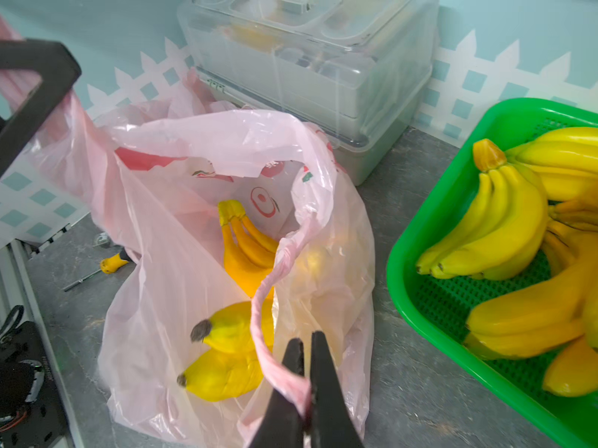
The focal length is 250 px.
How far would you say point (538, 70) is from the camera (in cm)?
34.9

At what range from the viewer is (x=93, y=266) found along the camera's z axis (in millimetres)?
471

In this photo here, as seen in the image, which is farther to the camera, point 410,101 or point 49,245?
point 49,245

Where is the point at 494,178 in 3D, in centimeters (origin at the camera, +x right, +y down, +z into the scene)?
(26.3, -5.7, 33.2)

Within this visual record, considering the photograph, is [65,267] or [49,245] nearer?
[65,267]

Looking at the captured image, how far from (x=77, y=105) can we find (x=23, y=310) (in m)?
0.48

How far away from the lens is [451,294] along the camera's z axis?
0.35 meters

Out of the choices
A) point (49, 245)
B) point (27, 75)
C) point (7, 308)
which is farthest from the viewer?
point (49, 245)

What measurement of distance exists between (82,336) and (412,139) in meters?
0.66

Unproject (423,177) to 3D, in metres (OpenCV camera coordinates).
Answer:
(0.224, -0.080, 0.447)

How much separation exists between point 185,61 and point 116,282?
1.576ft

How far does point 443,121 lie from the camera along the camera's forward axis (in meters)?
0.50

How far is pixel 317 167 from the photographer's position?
0.17 meters

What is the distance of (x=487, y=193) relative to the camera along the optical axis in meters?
0.35

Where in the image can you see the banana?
(230, 341)

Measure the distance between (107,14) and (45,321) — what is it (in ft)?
1.70

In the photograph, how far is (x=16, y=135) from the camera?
13.1 centimetres

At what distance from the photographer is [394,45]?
29.9 centimetres
